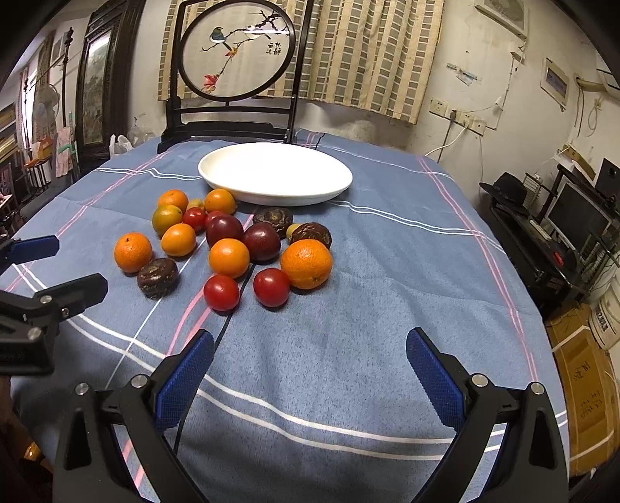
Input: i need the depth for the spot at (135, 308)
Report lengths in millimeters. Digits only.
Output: 168
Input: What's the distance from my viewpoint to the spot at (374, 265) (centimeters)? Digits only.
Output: 25.2
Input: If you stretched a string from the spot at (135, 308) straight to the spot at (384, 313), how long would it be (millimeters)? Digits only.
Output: 226
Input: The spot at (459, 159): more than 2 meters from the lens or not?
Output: nope
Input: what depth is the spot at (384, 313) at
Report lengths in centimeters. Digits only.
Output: 20.5
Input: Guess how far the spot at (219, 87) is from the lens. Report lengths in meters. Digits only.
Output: 0.435
